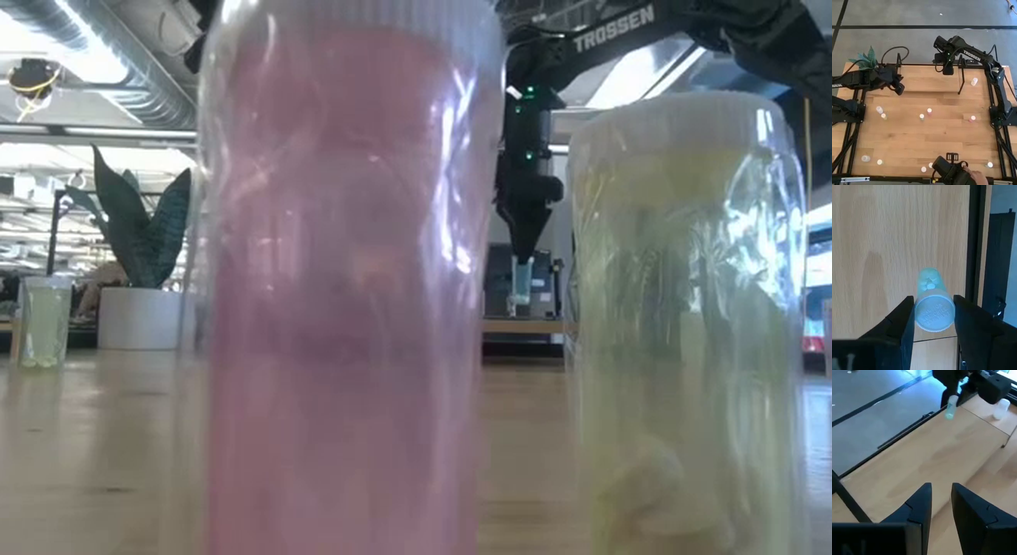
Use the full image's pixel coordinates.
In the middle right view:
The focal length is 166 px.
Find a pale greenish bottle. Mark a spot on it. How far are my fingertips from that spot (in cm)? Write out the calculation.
Where the fingertips would meet: at (931, 304), depth ≈ 10.9 cm
Pale greenish bottle: at (931, 307), depth ≈ 9.6 cm
Ahead = object depth − fingertip depth = 9.6 − 10.9 = -1.3 cm
Right of the fingertips ≈ -0.1 cm
Down from the fingertips ≈ -0.1 cm
Straight-line distance = √(ahead² + right² + down²) = √((-1.3)² + (-0.1)² + (-0.1)²) = 1.3 cm
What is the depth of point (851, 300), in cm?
18.0
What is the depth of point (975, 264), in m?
0.20
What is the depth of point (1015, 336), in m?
0.06
